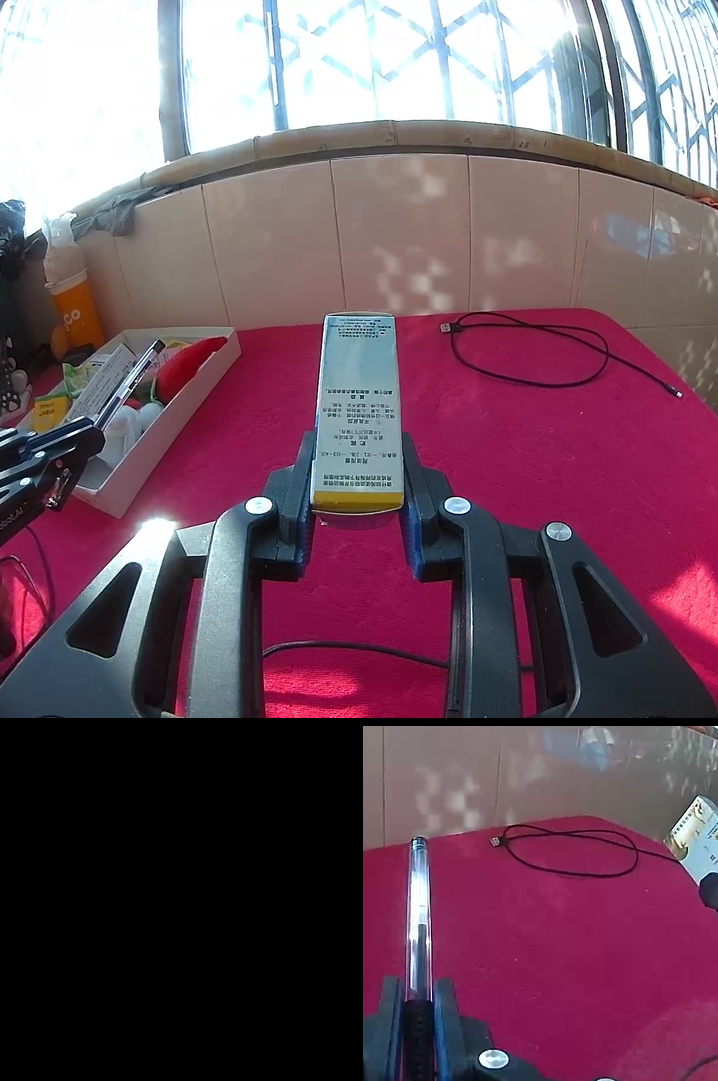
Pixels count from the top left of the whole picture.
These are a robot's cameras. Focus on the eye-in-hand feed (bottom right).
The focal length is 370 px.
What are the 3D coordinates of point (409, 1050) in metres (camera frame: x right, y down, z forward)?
(-0.037, 0.045, 0.100)

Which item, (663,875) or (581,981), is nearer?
(581,981)

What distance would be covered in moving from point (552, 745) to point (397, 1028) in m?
0.623

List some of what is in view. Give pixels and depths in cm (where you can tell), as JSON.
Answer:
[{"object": "printed box", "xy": [715, 843], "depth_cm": 19.2}, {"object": "black cable", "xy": [571, 856]}, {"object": "clear pen", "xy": [419, 963]}, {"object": "red table", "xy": [571, 963], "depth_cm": 33.4}]

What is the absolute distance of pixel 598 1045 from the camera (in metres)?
0.259

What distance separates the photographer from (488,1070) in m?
0.079

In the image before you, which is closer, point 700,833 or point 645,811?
point 700,833

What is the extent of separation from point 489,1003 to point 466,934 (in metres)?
0.089

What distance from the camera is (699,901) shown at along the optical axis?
496 millimetres

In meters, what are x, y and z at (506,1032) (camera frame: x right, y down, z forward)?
(-0.020, 0.091, 0.252)

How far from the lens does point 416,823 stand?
0.501 metres

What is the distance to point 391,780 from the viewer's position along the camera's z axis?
441mm

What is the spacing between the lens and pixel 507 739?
21.63 inches

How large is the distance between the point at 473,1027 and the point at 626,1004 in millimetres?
230

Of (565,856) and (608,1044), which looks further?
(565,856)

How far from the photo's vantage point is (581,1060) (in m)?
0.243

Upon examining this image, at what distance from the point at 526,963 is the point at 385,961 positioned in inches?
4.78

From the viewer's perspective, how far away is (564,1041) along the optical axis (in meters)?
0.256
